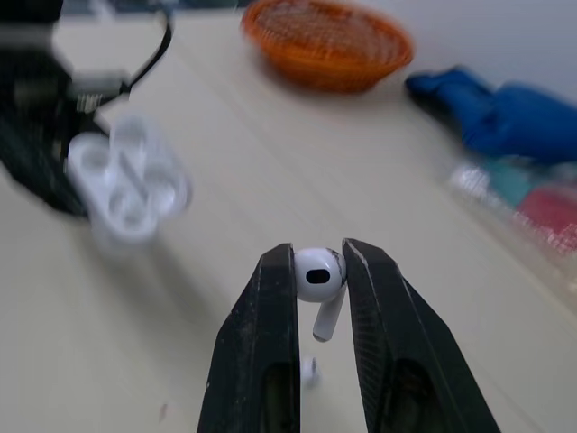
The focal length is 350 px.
> Which is farther out, the point at column 531, row 238 or the point at column 21, row 135?
1) the point at column 531, row 238
2) the point at column 21, row 135
1
> Find the distance between the point at column 407, row 80 and the camera.
1) 123 cm
2) 59 cm
3) 260 cm
2
> Find the distance between the point at column 462, row 202 and the camera.
1) 44 cm
2) 21 cm
1
